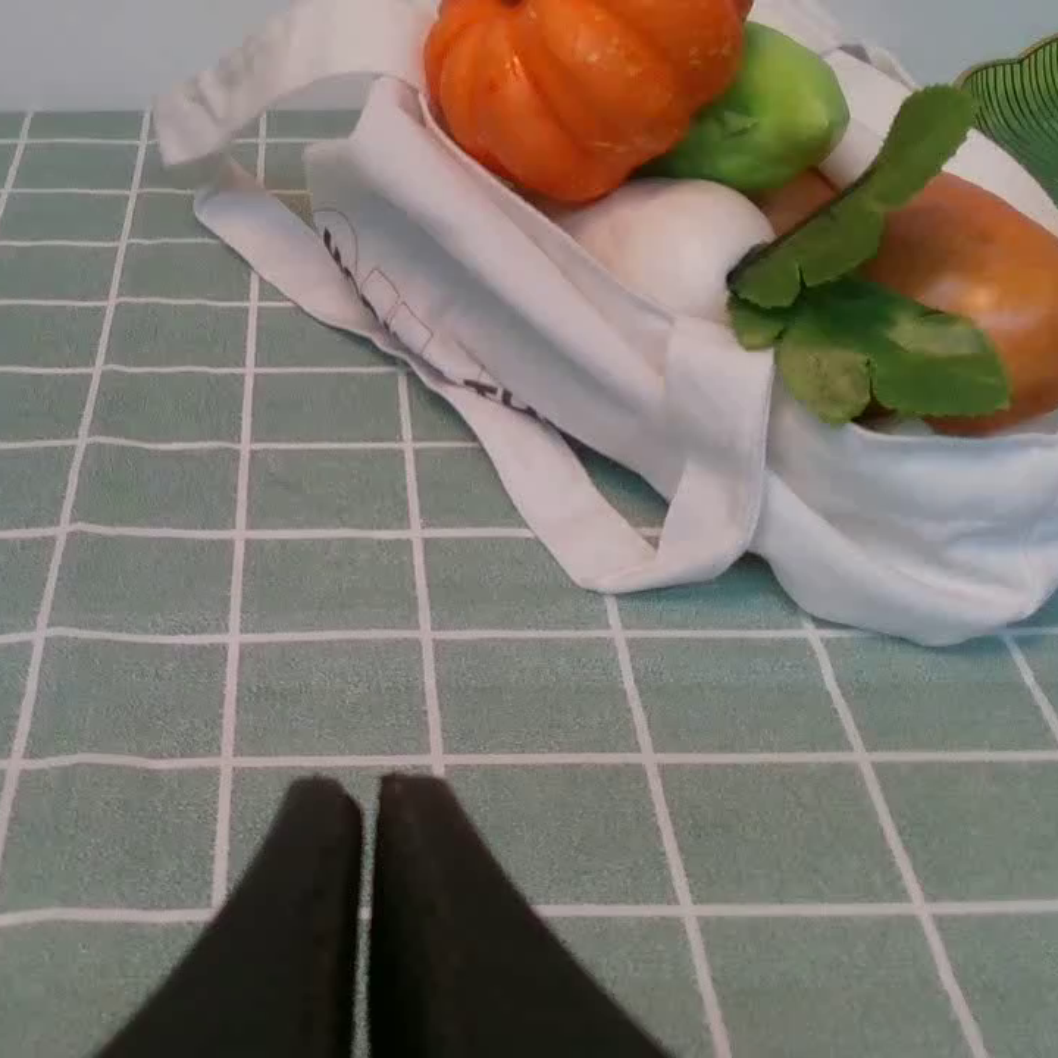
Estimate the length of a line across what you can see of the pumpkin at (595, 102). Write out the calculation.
Actual size ≈ 6.9 cm
Edges: (432, 102), (710, 102)
Size in pixels = 710 - 432 = 278 px
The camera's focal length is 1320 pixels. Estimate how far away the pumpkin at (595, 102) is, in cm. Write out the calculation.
Distance from the camera = focal length * actual size / size in pixels = 1320 * 6.9 / 278 = 32.8 cm
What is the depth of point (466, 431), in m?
0.392
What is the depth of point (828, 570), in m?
0.316
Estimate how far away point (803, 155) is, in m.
0.335
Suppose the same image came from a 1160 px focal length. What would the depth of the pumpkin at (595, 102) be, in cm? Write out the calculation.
Distance from the camera = focal length * actual size / size in pixels = 1160 * 6.9 / 278 = 28.8 cm
